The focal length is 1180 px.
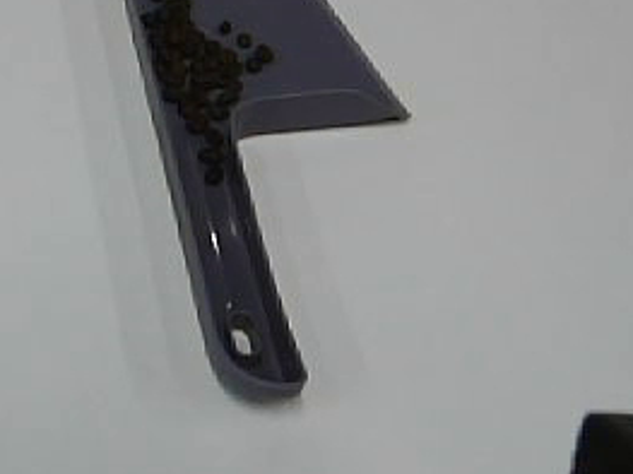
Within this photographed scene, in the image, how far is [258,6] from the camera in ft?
1.832

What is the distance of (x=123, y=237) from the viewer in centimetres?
46.4

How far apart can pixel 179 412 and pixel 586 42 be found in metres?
0.287

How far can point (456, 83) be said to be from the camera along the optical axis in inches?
21.68

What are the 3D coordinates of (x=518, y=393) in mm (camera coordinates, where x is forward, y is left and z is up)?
(444, -72, -56)

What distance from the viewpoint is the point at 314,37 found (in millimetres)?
549

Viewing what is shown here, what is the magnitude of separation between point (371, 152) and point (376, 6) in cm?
10.1

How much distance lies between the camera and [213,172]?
0.483 meters

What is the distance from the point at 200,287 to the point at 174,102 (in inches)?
4.06

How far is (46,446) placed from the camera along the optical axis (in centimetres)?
40.0

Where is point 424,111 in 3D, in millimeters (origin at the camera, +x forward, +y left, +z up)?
(536, -48, 56)

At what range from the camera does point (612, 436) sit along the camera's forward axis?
117 millimetres

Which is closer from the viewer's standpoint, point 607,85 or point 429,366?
point 429,366

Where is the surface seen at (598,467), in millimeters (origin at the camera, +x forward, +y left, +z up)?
(118, -26, -22)

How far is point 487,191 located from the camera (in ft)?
1.669

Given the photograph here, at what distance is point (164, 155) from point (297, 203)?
0.059 m

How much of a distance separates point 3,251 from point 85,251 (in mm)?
32

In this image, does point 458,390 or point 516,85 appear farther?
point 516,85

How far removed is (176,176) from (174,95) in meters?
0.048

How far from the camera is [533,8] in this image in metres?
0.594
